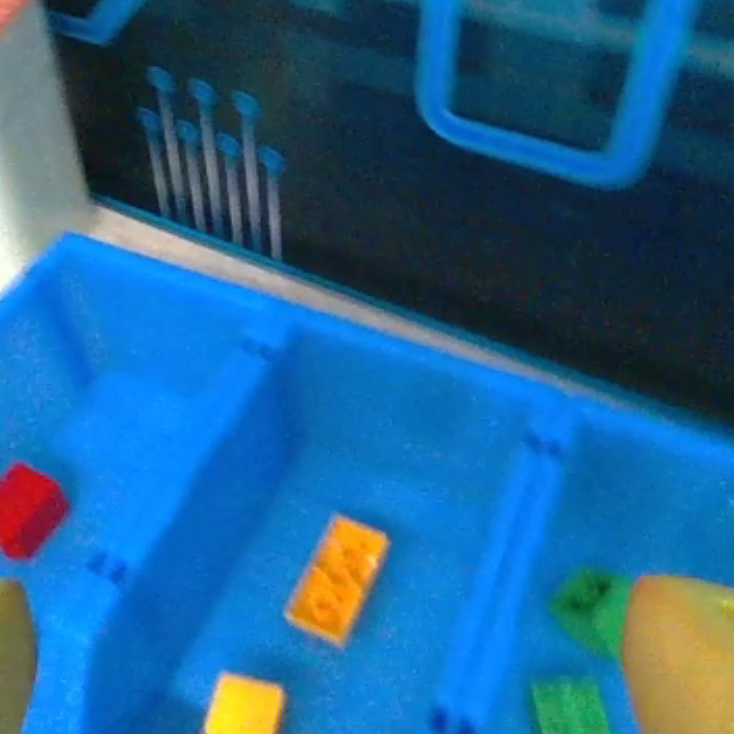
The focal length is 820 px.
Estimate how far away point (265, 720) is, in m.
0.373
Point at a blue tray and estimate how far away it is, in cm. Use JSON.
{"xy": [207, 413], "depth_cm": 39.9}
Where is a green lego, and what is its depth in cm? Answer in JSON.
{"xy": [568, 703], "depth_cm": 38.6}
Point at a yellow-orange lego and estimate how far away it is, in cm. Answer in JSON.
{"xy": [326, 601], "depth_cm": 42.4}
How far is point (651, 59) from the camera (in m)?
0.405
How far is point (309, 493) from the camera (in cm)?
48.9
